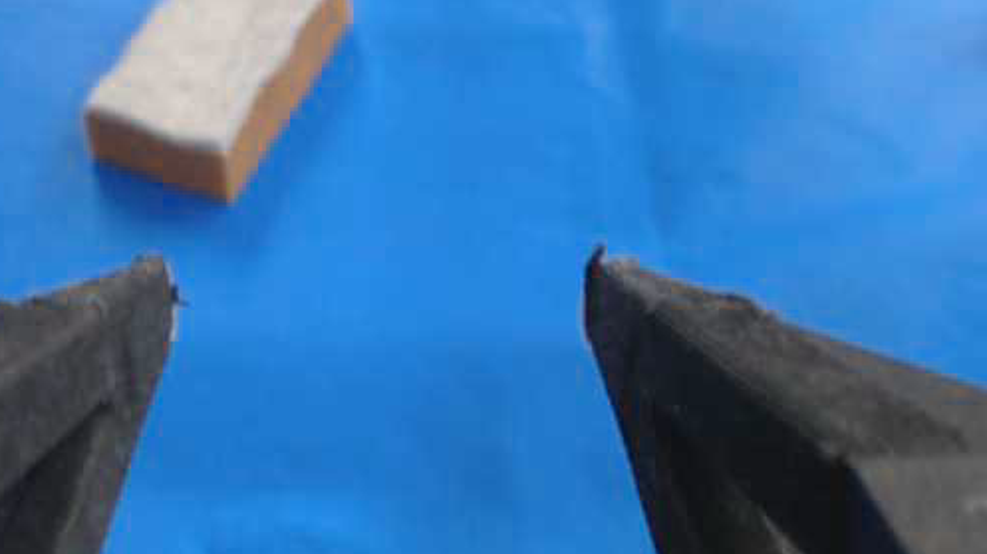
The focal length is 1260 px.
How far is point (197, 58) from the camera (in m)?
0.440
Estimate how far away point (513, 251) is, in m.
0.423
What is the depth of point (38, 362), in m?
0.120
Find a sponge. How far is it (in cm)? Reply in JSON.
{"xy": [223, 58], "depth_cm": 44.1}
